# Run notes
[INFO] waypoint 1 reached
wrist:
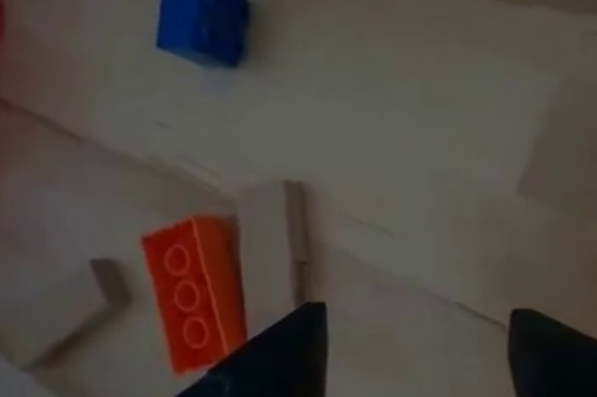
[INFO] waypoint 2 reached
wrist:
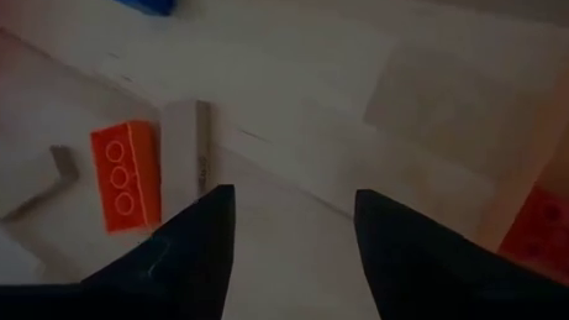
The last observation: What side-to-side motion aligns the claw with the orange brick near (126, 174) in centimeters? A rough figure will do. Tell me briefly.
9 centimetres to the left.
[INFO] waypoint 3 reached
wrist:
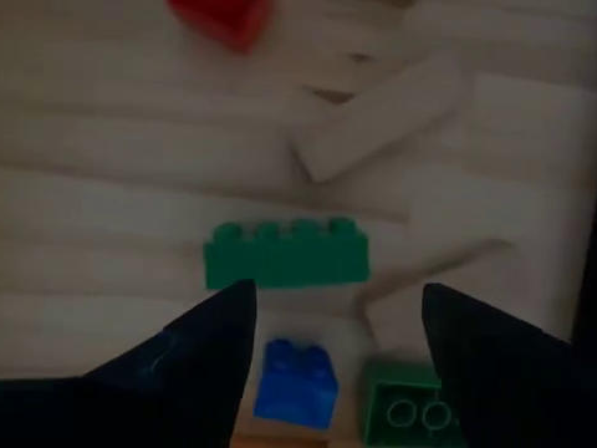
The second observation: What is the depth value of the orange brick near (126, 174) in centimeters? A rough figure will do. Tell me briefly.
Somewhere near 24 centimetres.
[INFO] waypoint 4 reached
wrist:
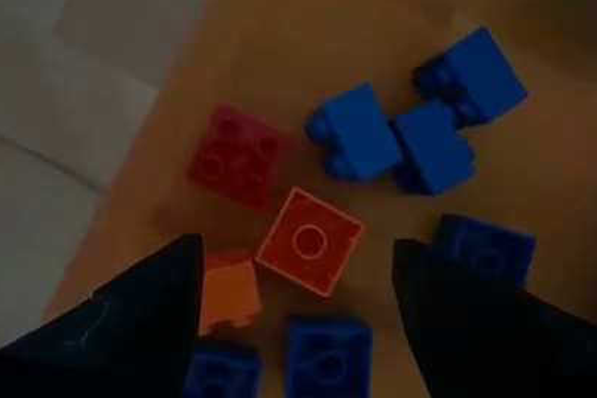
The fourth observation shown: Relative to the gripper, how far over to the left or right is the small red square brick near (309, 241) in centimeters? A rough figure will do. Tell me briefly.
Close to 1 centimetre to the right.
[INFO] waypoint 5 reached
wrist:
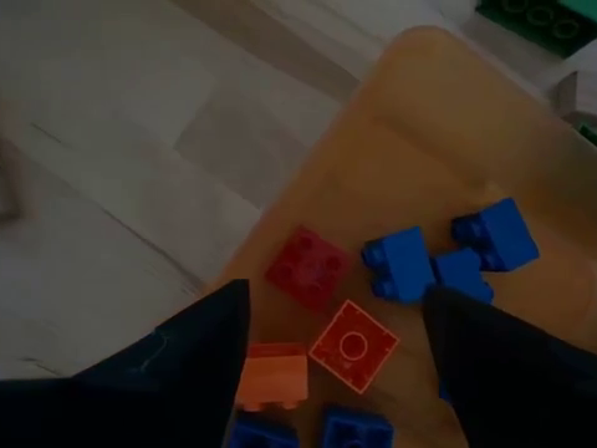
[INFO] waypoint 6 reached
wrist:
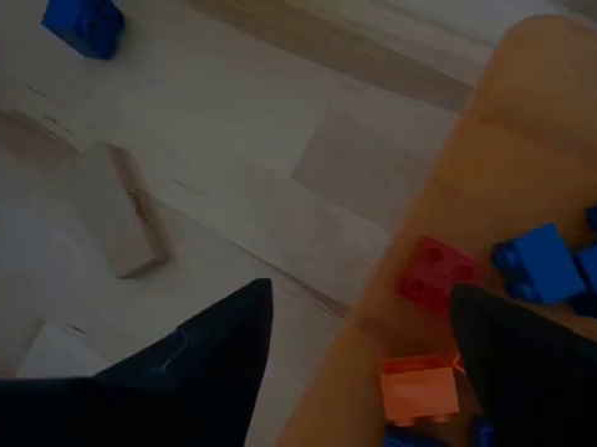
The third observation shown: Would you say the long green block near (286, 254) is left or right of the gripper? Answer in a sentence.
That's left.
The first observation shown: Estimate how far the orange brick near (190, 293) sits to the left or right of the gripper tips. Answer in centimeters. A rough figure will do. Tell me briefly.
9 centimetres to the left, more or less.
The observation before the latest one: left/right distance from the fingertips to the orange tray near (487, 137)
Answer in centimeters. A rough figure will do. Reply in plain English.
8 centimetres to the right to line up with the orange tray near (487, 137).
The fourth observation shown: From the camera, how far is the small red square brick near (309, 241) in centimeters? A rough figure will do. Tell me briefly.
Depth: 19 centimetres.
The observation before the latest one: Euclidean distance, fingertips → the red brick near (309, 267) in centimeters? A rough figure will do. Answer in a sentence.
I estimate 8 centimetres.
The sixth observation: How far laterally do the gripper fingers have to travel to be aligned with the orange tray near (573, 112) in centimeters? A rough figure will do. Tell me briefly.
Looks like 12 centimetres to the right.
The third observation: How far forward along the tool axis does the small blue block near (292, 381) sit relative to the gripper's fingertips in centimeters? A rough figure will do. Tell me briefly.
The small blue block near (292, 381): 4 centimetres.
